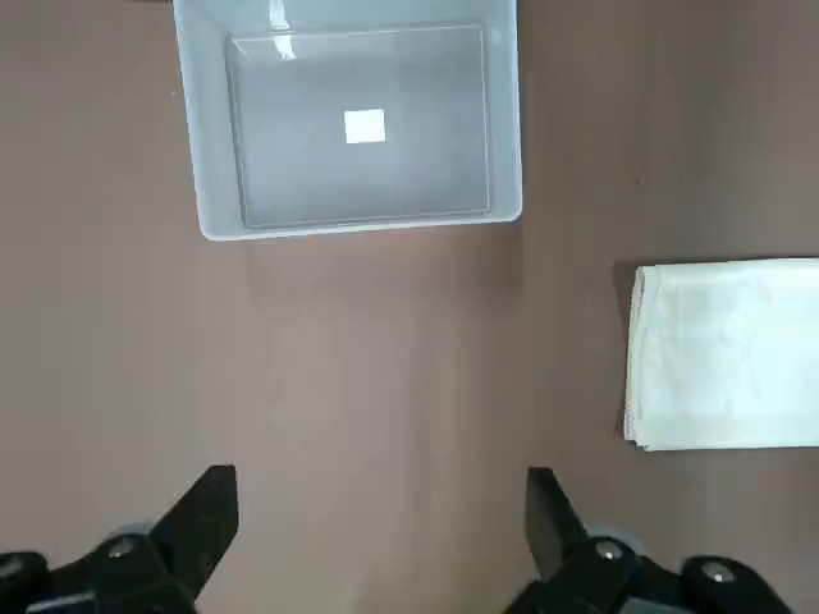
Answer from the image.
gripper move toward the box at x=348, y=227 (centimetres; count right and down and forward as positive): (-6.2, -9.4, 36.4)
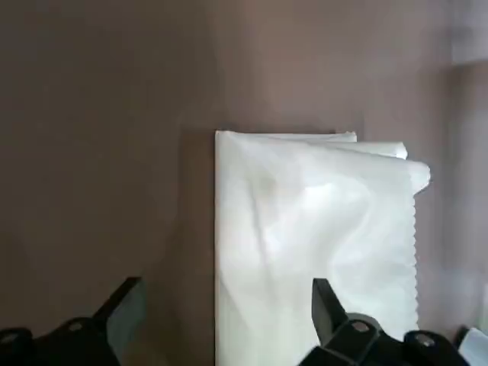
gripper move toward the cloth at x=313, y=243 (centimetres; use signs: + is right and down and forward): (5.8, -0.1, 6.4)
